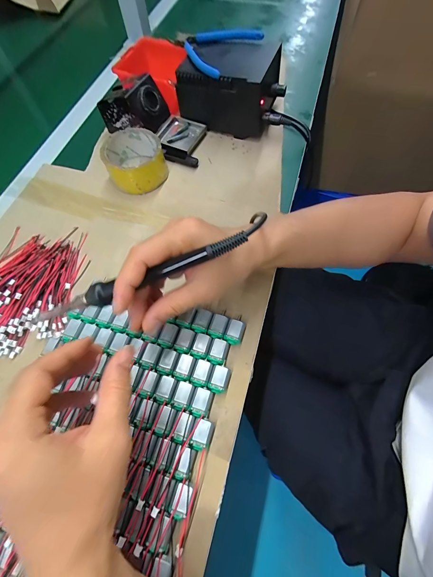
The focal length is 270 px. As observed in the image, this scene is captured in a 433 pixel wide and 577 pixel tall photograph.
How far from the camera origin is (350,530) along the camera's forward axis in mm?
330

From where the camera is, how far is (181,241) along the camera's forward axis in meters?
0.210

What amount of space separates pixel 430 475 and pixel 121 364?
316 mm

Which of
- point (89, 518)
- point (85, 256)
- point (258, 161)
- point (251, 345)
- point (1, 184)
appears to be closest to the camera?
point (89, 518)

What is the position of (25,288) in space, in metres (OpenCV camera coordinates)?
(-0.232, 0.000, 0.322)

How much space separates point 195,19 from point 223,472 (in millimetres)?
931

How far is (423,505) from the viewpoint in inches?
10.13

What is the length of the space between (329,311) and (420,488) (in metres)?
0.214

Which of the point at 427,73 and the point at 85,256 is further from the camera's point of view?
the point at 427,73

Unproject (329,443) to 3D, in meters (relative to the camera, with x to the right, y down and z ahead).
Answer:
(0.159, 0.220, 0.375)

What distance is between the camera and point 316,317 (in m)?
0.401

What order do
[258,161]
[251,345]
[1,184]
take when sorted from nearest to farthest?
[251,345], [258,161], [1,184]

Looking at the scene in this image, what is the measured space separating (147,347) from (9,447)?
0.156 meters

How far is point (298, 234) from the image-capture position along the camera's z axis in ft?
0.885

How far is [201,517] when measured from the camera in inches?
9.55

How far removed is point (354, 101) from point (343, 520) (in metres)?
0.970

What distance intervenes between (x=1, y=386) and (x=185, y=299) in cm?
23.5

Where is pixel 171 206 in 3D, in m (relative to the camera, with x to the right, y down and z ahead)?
(-0.065, -0.119, 0.387)

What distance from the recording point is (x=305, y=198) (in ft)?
3.303

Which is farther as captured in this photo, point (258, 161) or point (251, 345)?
point (258, 161)

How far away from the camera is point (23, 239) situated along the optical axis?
1.216ft

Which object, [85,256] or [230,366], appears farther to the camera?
[85,256]

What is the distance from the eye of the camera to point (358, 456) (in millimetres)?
343
